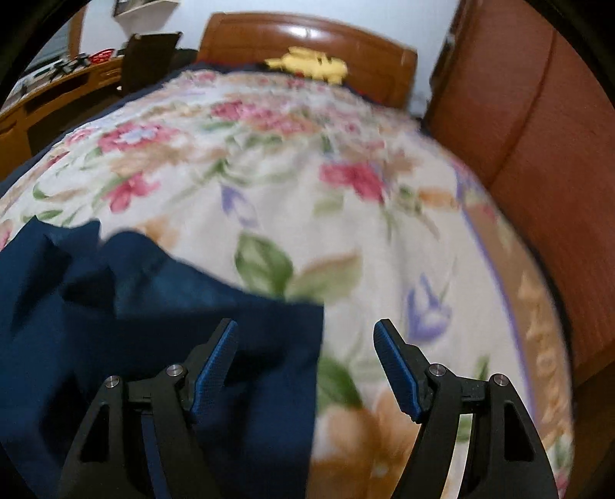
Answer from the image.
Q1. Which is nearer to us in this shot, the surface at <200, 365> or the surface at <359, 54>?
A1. surface at <200, 365>

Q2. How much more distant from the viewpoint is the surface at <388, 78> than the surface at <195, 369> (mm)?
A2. 1138

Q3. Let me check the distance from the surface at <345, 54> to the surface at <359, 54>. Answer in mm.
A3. 88

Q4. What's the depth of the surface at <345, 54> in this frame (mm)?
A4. 1132

